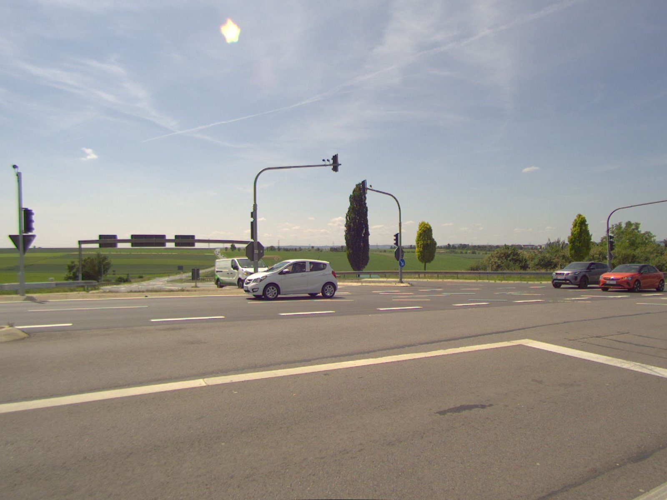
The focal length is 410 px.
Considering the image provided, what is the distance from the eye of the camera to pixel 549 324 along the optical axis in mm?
8692

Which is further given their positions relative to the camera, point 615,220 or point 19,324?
point 615,220

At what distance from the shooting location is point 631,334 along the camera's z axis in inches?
305

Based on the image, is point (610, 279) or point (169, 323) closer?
point (169, 323)

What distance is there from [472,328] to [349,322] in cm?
251

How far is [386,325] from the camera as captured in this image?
8258 mm

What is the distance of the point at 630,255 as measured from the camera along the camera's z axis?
47575 millimetres

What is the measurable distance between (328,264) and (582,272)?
54.9 feet

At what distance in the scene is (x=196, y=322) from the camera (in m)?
8.42

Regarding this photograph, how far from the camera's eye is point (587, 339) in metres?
7.24

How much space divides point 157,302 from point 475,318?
30.8ft

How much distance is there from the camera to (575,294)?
16.7 meters

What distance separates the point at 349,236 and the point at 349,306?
38.5 meters

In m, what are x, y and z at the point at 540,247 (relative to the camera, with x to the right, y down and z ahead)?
(24.96, -0.28, 48.95)

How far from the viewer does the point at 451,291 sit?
59.7 ft

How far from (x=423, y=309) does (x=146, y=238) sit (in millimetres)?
58407

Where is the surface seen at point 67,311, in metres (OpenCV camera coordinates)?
(-6.47, 1.43, 10.13)

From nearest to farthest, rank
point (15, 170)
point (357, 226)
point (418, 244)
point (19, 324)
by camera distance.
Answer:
1. point (19, 324)
2. point (15, 170)
3. point (418, 244)
4. point (357, 226)

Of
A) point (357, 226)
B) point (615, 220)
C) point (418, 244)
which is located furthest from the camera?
point (615, 220)

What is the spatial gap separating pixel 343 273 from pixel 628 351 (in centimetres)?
1108

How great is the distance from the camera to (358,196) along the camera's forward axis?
1987 inches

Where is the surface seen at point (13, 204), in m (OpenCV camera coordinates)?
(-11.18, -1.54, 14.66)
